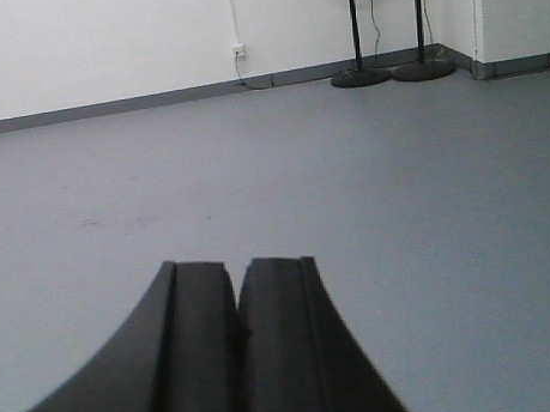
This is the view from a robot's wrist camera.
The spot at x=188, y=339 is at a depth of 0.11 metres.
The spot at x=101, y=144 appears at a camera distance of 3.38 metres.
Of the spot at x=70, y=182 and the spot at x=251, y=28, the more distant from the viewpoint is the spot at x=251, y=28.
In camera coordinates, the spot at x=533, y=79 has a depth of 3.22 metres.
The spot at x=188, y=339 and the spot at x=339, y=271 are 1.74 metres apart.
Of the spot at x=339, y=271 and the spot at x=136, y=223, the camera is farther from the spot at x=136, y=223.
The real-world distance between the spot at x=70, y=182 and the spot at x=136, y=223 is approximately 0.74 metres.
